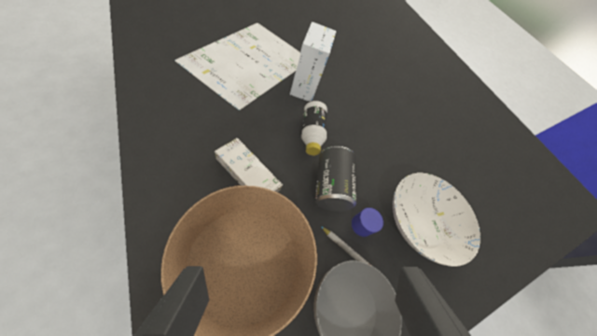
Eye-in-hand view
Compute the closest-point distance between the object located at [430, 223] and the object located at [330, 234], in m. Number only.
0.078
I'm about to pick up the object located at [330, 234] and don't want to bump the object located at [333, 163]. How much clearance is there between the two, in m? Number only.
0.034
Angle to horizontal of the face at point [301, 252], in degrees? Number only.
87
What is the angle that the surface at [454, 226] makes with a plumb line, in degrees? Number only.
46
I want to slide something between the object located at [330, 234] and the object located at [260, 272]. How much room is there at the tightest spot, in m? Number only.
0.059
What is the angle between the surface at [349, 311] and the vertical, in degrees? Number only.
90
